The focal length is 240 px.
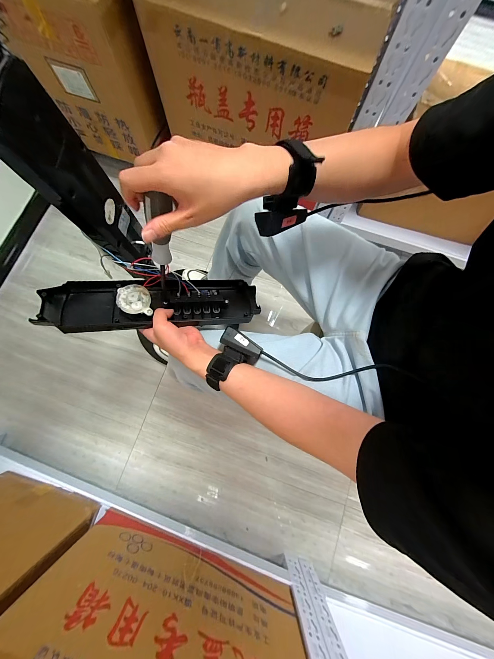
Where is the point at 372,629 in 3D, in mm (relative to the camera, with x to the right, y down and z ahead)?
(362, 869, 699)

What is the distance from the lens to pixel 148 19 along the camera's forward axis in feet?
2.020

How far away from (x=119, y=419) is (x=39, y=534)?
38.4cm

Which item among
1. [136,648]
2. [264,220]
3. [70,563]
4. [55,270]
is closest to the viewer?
[264,220]

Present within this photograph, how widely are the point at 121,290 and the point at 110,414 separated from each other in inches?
28.47

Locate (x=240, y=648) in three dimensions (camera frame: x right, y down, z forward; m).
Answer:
(-0.012, 0.640, 0.485)

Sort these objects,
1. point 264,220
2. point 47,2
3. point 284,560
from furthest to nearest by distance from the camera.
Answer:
point 284,560, point 47,2, point 264,220

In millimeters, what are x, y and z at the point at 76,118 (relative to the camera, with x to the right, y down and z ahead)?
(-653, -808, 923)

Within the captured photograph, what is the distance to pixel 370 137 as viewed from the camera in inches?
11.33

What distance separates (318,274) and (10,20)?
1.144m

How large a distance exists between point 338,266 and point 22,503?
95.8cm

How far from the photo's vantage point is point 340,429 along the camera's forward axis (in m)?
0.271

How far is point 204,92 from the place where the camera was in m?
0.712

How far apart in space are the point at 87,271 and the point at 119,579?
105.4 centimetres

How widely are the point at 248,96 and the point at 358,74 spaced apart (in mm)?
292

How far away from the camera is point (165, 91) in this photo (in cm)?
76.2

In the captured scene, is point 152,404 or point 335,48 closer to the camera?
point 335,48

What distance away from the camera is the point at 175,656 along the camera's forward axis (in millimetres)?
425

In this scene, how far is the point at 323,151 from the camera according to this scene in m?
0.273

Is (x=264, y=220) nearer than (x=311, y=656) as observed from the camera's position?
Yes

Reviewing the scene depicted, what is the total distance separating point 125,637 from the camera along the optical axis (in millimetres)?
428

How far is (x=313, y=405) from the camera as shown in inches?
12.15
